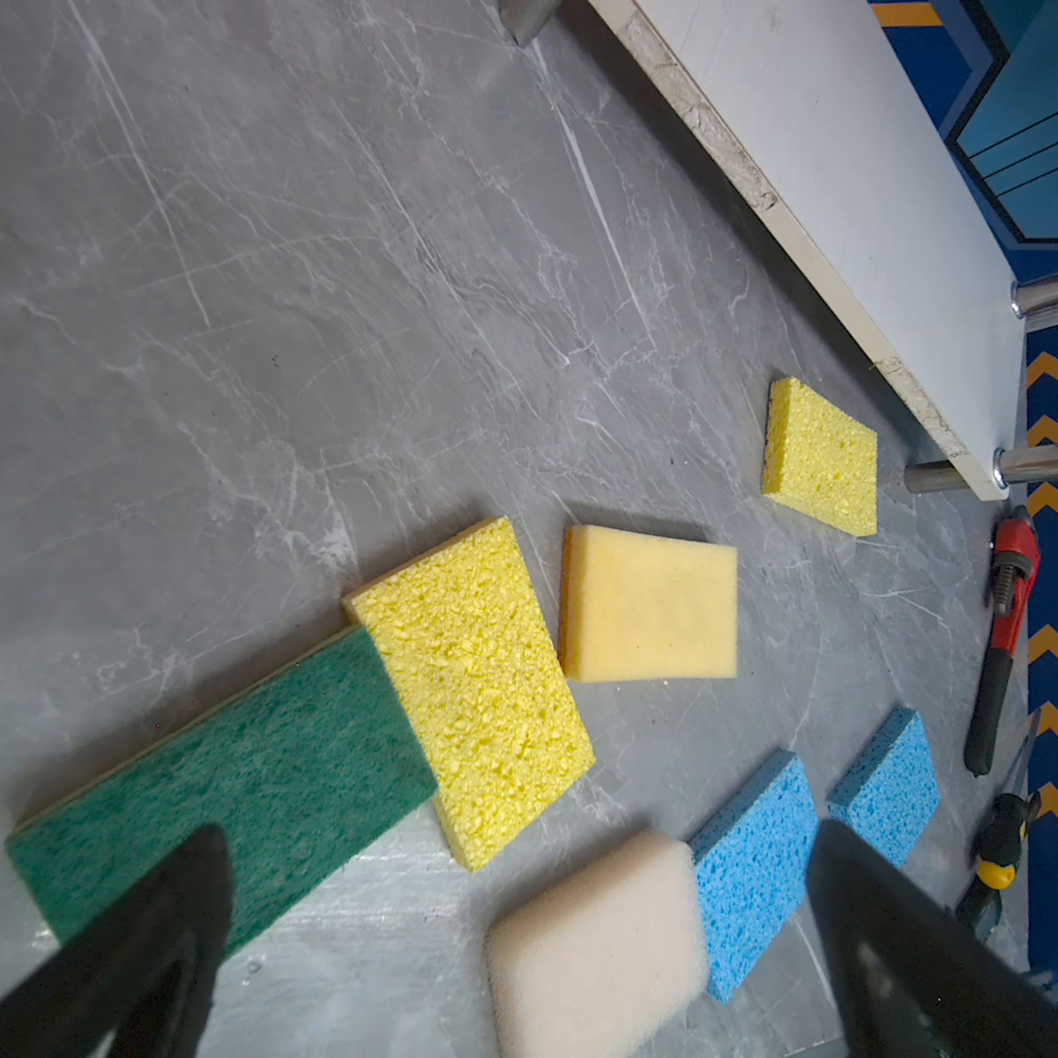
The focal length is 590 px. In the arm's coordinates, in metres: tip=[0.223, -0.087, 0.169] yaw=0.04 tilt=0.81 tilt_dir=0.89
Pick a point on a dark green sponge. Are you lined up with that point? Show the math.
Dark green sponge: at (299, 765)
Where the gripper would land if it went straight down: (301, 714)
Error right in the image ≈ 0.000 m
Error up in the image ≈ -0.015 m
Image right, in the arm's axes = (cos(yaw), sin(yaw)) = (cos(0.04), sin(0.04)) = (0.999, 0.040)
Image up, in the arm's axes = (-sin(yaw), cos(yaw)) = (-0.040, 0.999)
Move = error right · image right + error up · image up = 0.000 · (0.999, 0.040) + (-0.015) · (-0.040, 0.999) = (0.001, -0.015) m
Target = tip + move = (0.223, -0.087) + (0.001, -0.015) = (0.224, -0.102) m
Distance to move = √(0.001² + (-0.015)²) = 0.015 m
Lined up (within 0.02 m)? 0.015 < 0.02, so yes
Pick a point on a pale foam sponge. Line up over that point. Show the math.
Pale foam sponge: at (599, 957)
Where the gripper would land if it went straight down: (301, 714)
Error right in the image ≈ 0.132 m
Error up in the image ≈ -0.111 m
Image right, in the arm's axes = (cos(yaw), sin(yaw)) = (cos(0.04), sin(0.04)) = (0.999, 0.040)
Image up, in the arm's axes = (-sin(yaw), cos(yaw)) = (-0.040, 0.999)
Move = error right · image right + error up · image up = 0.132 · (0.999, 0.040) + (-0.111) · (-0.040, 0.999) = (0.136, -0.106) m
Target = tip + move = (0.223, -0.087) + (0.136, -0.106) = (0.359, -0.193) m
Distance to move = √(0.136² + (-0.106)²) = 0.172 m
Lined up to begin with (within 0.02 m)? 0.172 ≥ 0.02, so no
